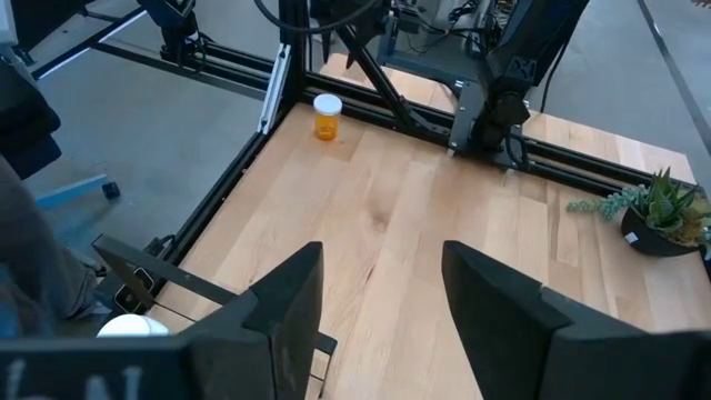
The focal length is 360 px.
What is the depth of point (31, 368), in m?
0.035
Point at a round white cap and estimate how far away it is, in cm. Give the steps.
Position in the image: (327, 103)
Endpoints: (313, 104), (341, 104)
Size in pixels = 341 - 313 = 28 px
Physical size ~ 4.5 cm
Depth = focal length * physical size / size in pixels = 360 * 4.5 / 28 = 57.9 cm
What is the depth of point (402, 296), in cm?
47.0
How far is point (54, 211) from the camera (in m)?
1.381
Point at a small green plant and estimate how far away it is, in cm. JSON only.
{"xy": [670, 205], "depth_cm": 48.3}
